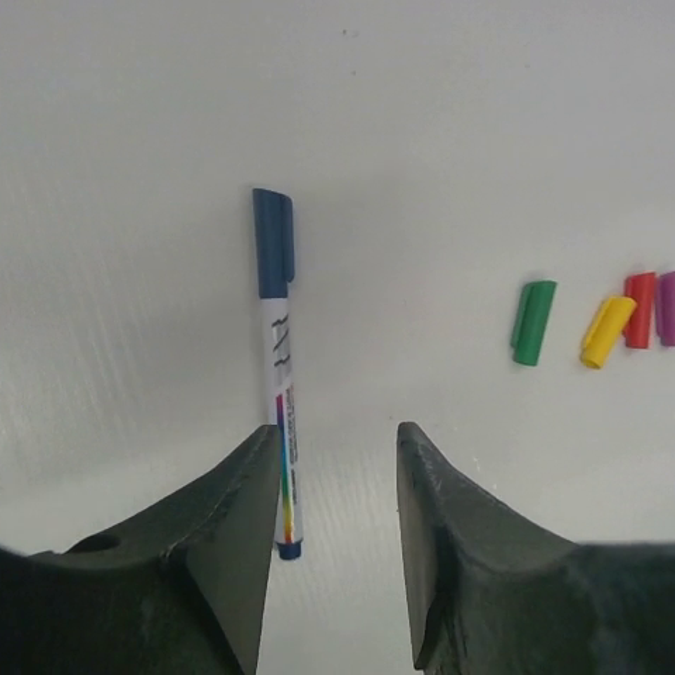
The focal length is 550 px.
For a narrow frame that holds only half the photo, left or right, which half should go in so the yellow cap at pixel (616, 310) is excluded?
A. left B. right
A
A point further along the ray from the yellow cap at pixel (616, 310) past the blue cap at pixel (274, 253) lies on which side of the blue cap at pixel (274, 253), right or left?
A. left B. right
A
